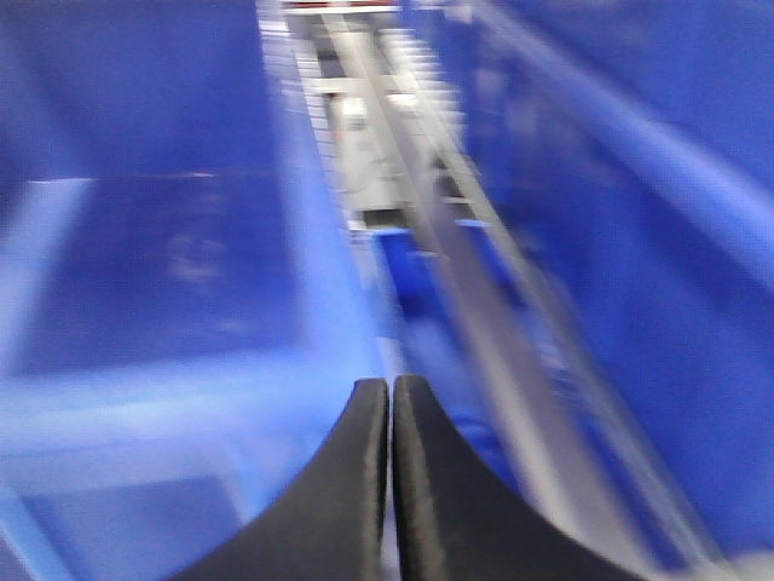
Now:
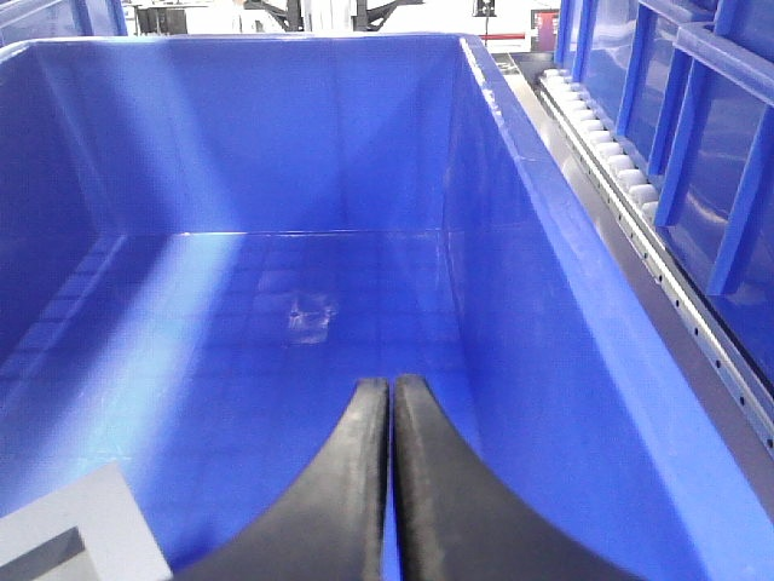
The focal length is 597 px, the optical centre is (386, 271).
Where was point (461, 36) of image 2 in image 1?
out of view
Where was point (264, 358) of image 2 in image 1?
[109, 277]
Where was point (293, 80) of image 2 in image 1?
[123, 34]
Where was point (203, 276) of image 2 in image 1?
[55, 217]
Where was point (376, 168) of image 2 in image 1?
[212, 114]
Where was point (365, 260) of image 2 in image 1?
[208, 196]
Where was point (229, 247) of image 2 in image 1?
[81, 191]
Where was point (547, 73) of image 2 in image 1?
[389, 31]
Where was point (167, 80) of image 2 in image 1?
[3, 37]
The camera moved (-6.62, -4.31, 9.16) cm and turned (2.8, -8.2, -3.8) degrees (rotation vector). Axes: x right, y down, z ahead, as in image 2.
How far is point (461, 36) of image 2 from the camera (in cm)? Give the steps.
Match in image 1: out of view, so can't triangulate
Depth ~ 45.5 cm
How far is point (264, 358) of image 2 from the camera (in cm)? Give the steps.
Match in image 1: (109, 277)
Lens distortion: small
Without the rotation = (109, 277) rotated by (-2.8, 8.2, 3.8) degrees = (206, 290)
Parallax in y = 290 - 358 = -68 px
Pixels from centre = 290 - 271 = 19 px
Depth = (focal length * move down - pixels from centre * move ahead) / parallax = (597 * (-4.31) - 19 * 9.16) / (-68) = (-2573.07 - 174.04) / (-68) = -2747.11 / (-68) = 40.4 cm
